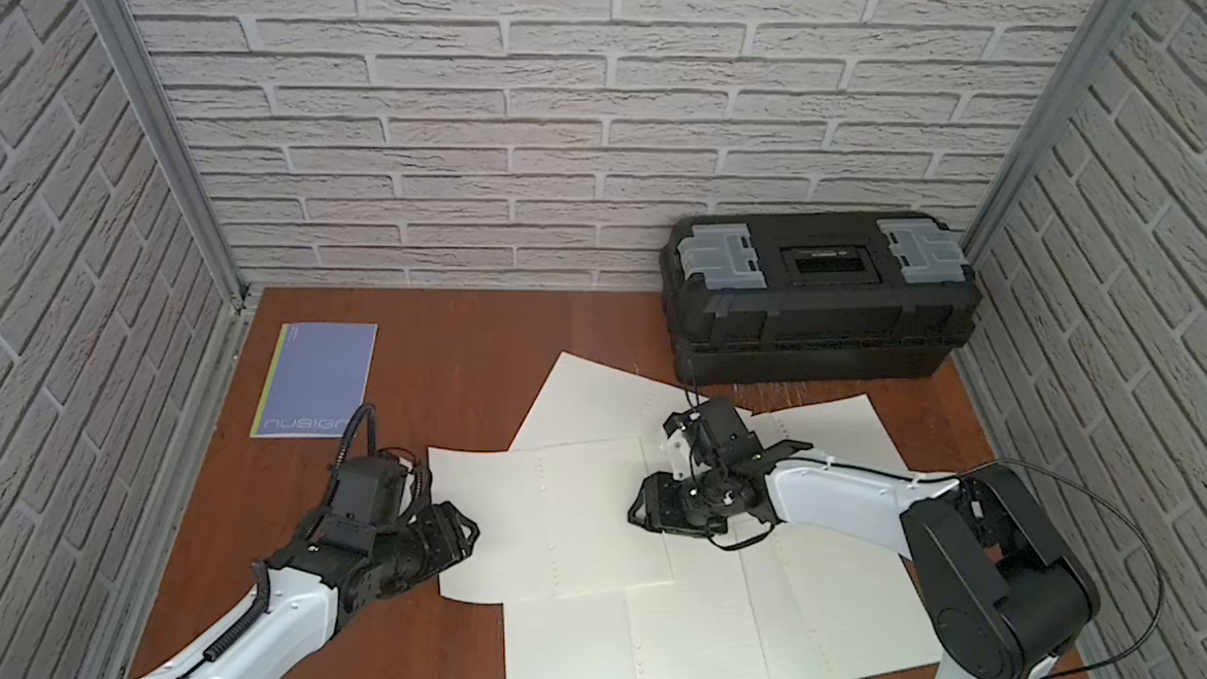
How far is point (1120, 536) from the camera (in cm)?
89.2
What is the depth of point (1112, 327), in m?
0.901
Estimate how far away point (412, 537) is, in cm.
77.2
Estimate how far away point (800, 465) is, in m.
0.670
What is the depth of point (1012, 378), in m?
1.104
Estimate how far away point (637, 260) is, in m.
1.227
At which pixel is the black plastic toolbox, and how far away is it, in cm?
(751, 298), 99.4 cm
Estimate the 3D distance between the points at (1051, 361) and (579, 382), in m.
0.648
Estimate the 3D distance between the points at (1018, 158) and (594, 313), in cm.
64.2
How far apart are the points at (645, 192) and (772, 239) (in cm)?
20.2
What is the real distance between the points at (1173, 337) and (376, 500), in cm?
86.0
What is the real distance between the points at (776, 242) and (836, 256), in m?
0.083
